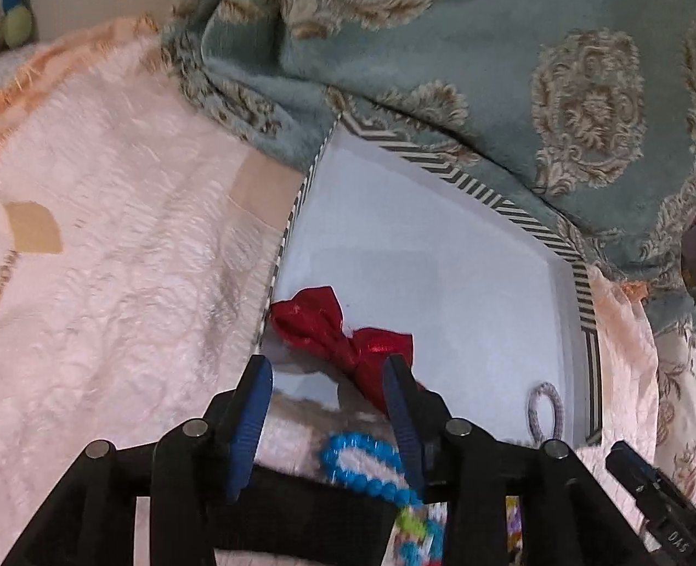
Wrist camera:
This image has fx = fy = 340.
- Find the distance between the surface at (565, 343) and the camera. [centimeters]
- The depth of the surface at (565, 343) is 31.1 centimeters.
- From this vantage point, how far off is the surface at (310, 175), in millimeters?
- From the lens, the surface at (310, 175) is about 229 millimeters away.
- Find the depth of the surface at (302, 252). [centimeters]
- From where the picture was taken, the surface at (302, 252) is about 22.7 centimeters away.
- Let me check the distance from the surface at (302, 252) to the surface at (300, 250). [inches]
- In the real scene, the surface at (302, 252) and the surface at (300, 250) are separated by 0.1 inches, point to point.
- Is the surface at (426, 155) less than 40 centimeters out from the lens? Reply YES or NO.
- YES
